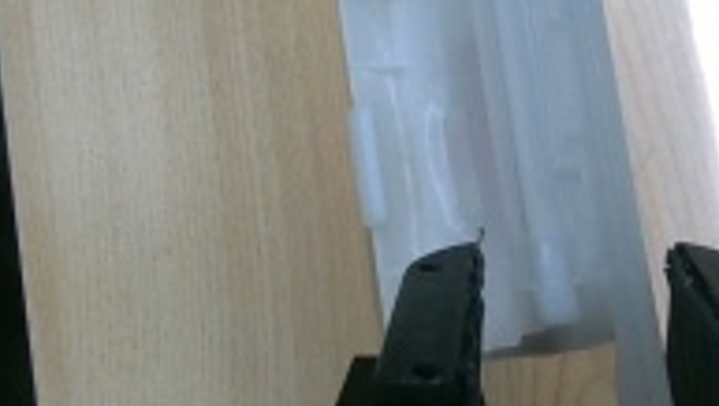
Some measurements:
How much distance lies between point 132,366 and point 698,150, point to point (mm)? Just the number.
138
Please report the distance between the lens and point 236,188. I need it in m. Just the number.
0.197
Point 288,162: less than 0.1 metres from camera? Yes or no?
no
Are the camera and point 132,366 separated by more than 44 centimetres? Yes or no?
no
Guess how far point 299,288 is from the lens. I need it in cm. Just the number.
19.0
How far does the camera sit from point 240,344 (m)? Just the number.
0.191
